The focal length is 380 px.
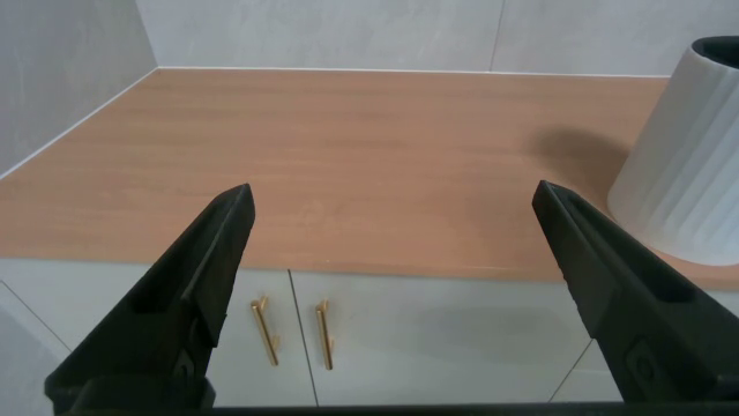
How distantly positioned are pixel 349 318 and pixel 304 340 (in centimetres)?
10.0

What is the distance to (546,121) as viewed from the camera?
27.42 inches

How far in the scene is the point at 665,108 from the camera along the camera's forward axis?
397 mm

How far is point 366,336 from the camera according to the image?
1.755 feet

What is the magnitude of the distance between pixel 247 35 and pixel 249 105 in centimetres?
22.5

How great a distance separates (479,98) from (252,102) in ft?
1.518

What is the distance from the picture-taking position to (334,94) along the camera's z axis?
2.573ft

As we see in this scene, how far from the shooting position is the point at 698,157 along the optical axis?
0.372m

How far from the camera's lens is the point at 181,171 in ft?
1.849

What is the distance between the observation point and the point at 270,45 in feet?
2.836

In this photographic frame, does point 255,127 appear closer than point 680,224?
No

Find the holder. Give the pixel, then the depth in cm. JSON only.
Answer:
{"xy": [687, 150], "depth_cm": 37.8}

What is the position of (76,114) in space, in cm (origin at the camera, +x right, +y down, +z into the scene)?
(-54.1, -17.9, 68.4)

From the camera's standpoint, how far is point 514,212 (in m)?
0.493

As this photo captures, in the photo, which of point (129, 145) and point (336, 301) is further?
point (129, 145)

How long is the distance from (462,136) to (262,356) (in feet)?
1.616

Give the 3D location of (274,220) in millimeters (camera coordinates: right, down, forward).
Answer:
(-121, 10, 478)
